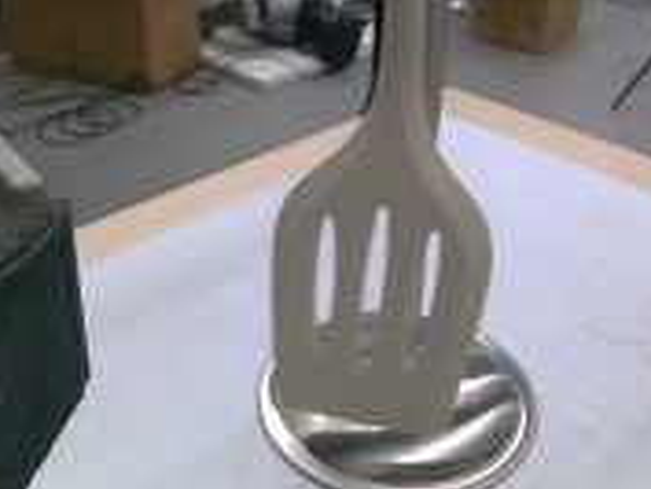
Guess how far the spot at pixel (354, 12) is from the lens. 2.62 meters
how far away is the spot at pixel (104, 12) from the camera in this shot 2.28 meters
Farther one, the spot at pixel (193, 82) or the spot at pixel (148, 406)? the spot at pixel (193, 82)
